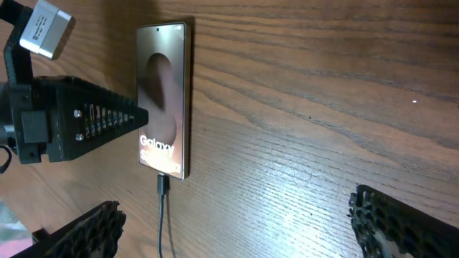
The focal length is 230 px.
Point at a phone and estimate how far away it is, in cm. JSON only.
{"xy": [163, 39], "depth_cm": 23.4}
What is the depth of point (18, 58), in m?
0.18
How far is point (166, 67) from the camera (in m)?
0.24
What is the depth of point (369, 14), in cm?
14.7
